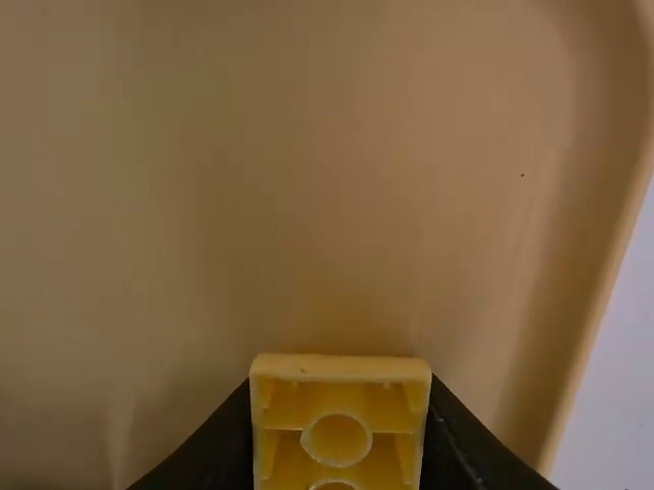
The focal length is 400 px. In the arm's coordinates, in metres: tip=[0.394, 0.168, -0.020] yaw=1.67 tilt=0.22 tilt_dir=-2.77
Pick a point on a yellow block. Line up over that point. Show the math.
Yellow block: at (342, 399)
Spot straight below the gripper: (337, 393)
Gap right in the picture ~ 0.002 m
Gap up in the picture ~ 0.009 m
Picture right, in the arm's axes = (cos(yaw), sin(yaw)) = (cos(1.67), sin(1.67)) = (-0.099, 0.995)
Picture up, in the arm's axes = (-sin(yaw), cos(yaw)) = (-0.995, -0.099)
Move = gap right * picture right + gap up * picture up = 0.002 * (-0.099, 0.995) + 0.009 * (-0.995, -0.099) = (-0.009, 0.001) m
Target = tip + move = (0.394, 0.168) + (-0.009, 0.001) = (0.385, 0.169) m
Length of the move = sqrt((-0.009)**2 + 0.001**2) = 0.009 m
Lined up to begin with (within 0.02 m)? 0.009 < 0.02, so yes
